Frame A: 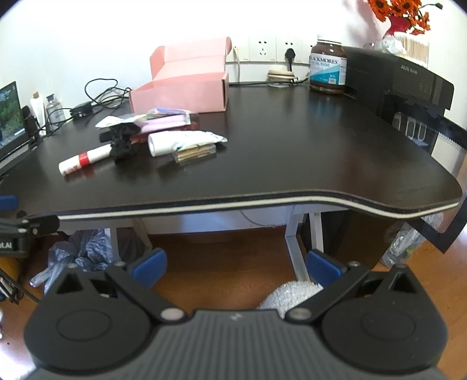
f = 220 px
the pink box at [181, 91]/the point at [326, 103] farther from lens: point at [326, 103]
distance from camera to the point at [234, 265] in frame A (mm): 970
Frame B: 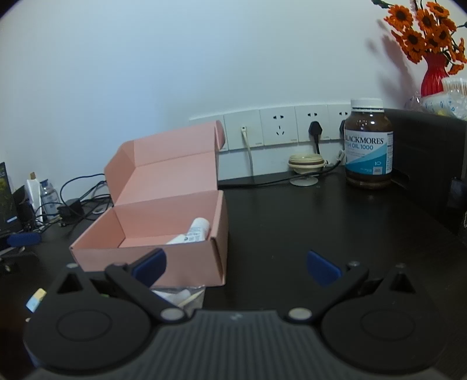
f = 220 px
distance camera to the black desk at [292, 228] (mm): 282
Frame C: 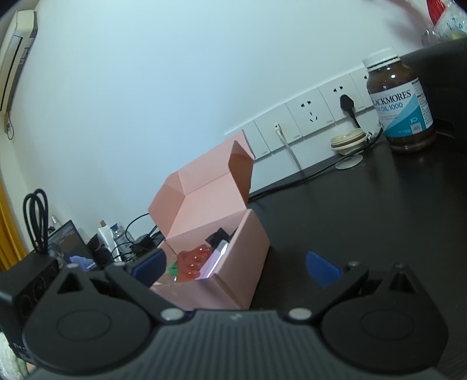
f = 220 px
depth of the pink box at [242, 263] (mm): 210
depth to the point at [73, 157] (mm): 739
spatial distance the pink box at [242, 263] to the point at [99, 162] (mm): 742
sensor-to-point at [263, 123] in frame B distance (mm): 487
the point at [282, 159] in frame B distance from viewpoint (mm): 516
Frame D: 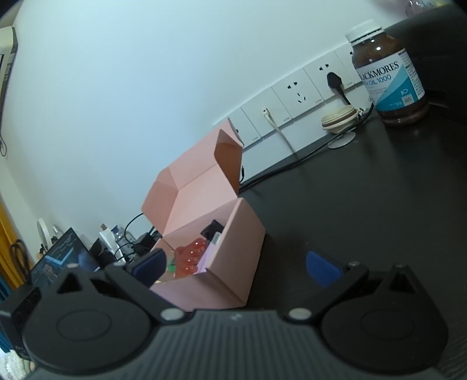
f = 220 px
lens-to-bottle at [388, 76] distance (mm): 208
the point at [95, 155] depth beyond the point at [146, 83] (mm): 160
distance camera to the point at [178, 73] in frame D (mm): 465
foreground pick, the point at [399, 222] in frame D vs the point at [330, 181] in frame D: point at [399, 222] in frame D
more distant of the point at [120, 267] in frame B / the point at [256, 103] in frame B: point at [256, 103] in frame B
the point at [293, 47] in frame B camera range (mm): 417
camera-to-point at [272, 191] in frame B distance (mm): 409
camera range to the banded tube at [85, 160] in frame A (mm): 230
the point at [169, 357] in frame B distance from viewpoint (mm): 38
